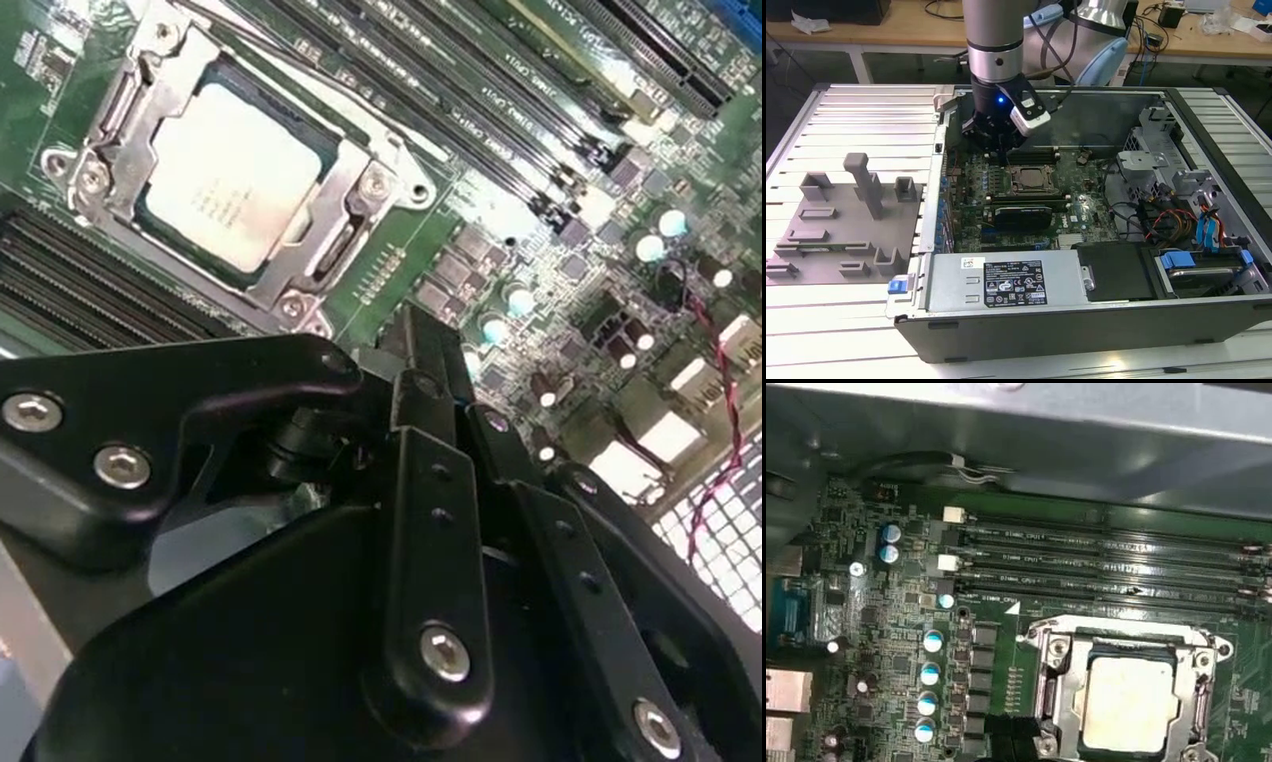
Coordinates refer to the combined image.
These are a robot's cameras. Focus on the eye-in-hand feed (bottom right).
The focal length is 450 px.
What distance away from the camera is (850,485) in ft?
0.652

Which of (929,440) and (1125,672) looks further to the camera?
(1125,672)

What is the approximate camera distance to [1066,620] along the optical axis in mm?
214

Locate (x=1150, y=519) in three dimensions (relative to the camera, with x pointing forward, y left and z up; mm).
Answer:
(216, -62, 25)

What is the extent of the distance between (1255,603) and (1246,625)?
16 mm

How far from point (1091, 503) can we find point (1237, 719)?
13.0 centimetres

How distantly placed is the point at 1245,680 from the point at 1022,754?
0.494 ft

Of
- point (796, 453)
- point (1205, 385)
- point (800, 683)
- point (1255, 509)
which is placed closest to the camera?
point (1205, 385)

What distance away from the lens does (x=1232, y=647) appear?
0.226m

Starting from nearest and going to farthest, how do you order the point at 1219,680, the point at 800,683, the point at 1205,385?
the point at 1205,385 < the point at 800,683 < the point at 1219,680

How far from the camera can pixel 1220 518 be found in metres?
0.213

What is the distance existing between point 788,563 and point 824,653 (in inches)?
1.84

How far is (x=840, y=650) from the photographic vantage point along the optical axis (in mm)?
201

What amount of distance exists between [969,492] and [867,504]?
47 mm

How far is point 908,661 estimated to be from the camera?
0.679 ft

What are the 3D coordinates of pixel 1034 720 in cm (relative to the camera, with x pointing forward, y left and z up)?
(15.1, -0.5, -4.9)

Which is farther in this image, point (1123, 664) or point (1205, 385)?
point (1123, 664)

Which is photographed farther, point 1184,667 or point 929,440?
point 1184,667

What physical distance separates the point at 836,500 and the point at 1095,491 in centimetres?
11.6

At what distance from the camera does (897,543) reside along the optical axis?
0.661ft

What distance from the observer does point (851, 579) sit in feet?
0.662

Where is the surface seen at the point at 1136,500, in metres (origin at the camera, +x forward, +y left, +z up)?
(0.200, -0.051, 0.032)

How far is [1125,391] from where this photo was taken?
2.33 inches
